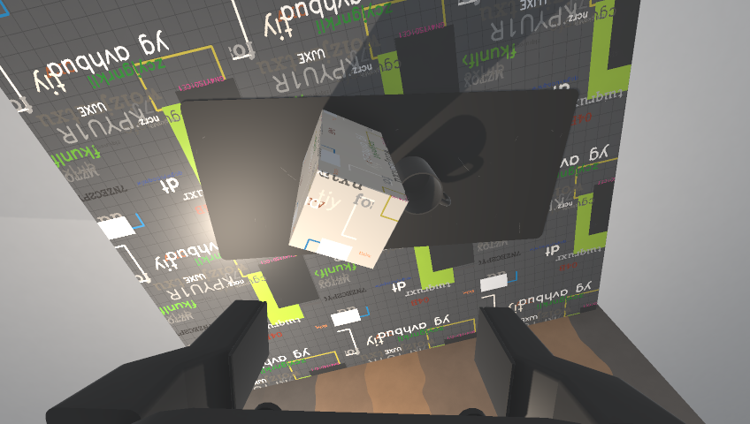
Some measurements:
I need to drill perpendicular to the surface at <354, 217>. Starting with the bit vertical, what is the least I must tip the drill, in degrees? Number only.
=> 0
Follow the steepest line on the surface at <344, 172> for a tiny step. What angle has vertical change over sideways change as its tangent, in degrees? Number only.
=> 90
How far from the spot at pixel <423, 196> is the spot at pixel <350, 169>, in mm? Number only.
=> 249
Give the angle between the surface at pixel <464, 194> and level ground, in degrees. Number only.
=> 0
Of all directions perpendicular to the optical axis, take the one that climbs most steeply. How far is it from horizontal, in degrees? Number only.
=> 30
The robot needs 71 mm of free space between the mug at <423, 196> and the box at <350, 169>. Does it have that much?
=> no
